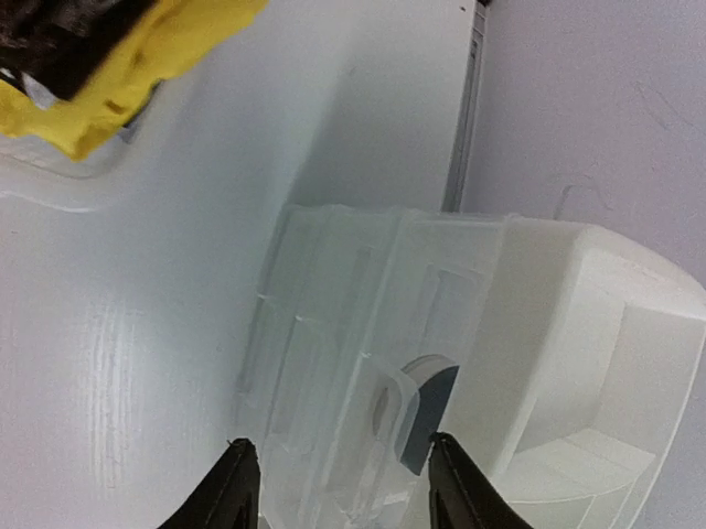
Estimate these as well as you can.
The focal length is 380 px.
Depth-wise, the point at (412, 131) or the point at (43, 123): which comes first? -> The point at (43, 123)
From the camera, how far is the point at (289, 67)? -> Roughly 27.6 cm
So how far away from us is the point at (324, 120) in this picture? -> Roughly 30.0 cm
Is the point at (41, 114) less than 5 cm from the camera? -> No
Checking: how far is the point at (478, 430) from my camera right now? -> Roughly 11.7 cm
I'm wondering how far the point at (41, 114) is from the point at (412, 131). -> Roughly 31.1 cm
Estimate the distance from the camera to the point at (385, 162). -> Roughly 33.8 cm
